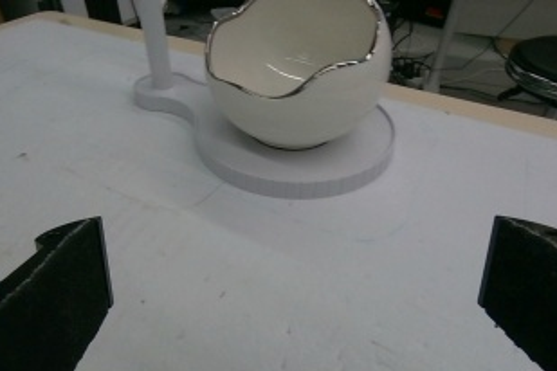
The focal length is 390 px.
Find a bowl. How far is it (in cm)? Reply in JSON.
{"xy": [298, 53], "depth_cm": 33.1}
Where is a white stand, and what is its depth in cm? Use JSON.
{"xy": [323, 171], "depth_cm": 28.5}
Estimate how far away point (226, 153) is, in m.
0.303
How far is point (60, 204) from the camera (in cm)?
28.0
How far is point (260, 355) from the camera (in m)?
0.197
